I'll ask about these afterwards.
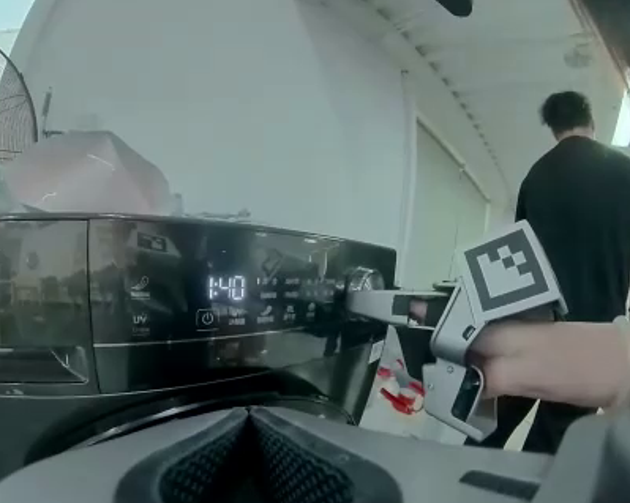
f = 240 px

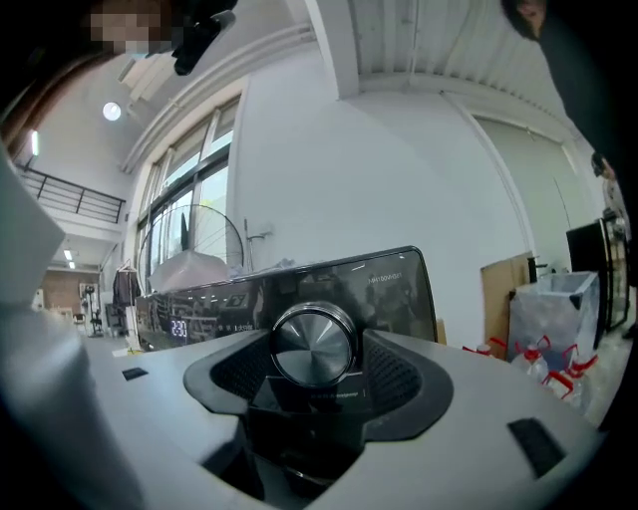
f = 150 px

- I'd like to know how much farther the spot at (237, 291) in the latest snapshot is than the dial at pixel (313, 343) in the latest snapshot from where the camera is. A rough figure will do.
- Approx. 4 centimeters
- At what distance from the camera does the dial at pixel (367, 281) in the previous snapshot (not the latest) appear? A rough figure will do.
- Approx. 29 centimeters
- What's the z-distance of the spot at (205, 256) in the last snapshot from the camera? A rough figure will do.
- Approx. 29 centimeters
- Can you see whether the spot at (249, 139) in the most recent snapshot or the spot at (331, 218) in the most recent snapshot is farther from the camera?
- The spot at (249, 139) in the most recent snapshot
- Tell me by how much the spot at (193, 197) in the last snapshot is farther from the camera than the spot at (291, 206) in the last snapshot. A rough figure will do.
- Approx. 59 centimeters
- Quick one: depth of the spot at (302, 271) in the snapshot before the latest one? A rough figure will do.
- Approx. 23 centimeters
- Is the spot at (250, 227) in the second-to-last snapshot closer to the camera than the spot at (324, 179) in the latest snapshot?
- Yes
